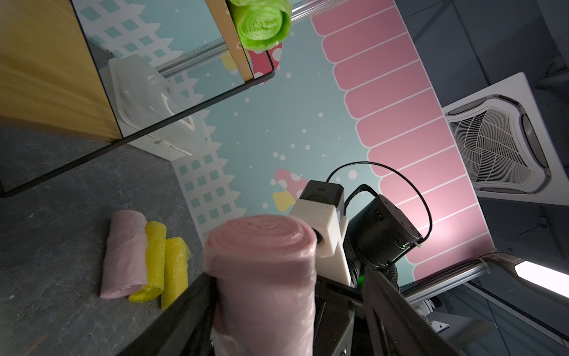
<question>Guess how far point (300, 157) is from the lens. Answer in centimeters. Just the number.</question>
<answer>69.7</answer>
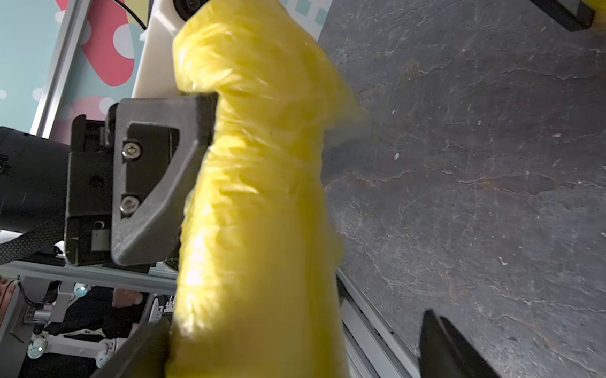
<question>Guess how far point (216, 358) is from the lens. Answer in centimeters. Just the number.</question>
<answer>8.5</answer>
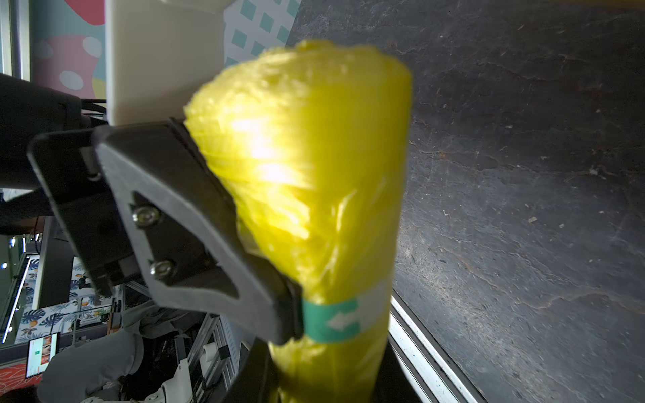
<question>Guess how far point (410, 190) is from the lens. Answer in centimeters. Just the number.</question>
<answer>30.2</answer>
